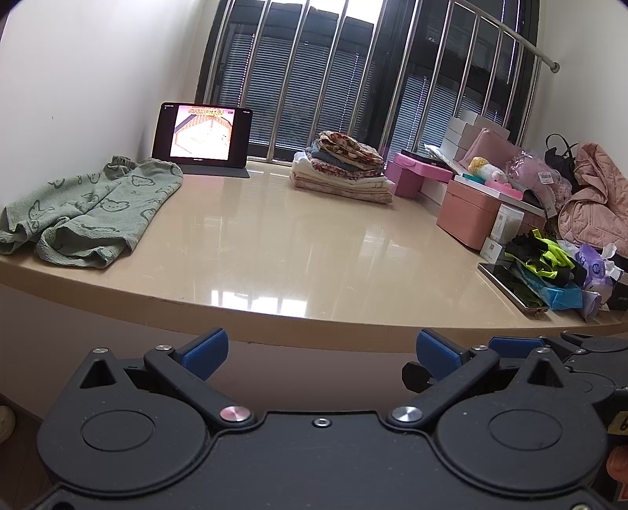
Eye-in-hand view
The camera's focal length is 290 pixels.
If you stretched a string from point [364, 140] straight to point [241, 410], how long would it be? [centimeters] Return JSON.
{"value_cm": 110.0}
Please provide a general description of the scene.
A glossy beige surface extends in front of a window fitted with metal bars, with a green patterned garment on the left and a stack of folded fabric near the back. A lit screen stands towards the left, while boxes, bags and assorted small items are crowded together on the right. Black gripper parts with blue pads occupy the foreground.
If I'm looking through this camera, how far away is the green garment near [90, 208]? [centimeters] Return JSON.
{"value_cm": 35.1}
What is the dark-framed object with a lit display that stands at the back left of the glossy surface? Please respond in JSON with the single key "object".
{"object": "laptop or tablet with a stand"}
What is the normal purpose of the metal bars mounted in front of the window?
They normally serve as a safety barrier to prevent people from falling through the window.
Could you tell me how far apart the green garment near [90, 208] and the table near [275, 243] really are? [centimeters] Return JSON.
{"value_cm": 31.0}
please estimate depth for the table near [275, 243]
[centimeters] Return JSON.
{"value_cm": 41.8}
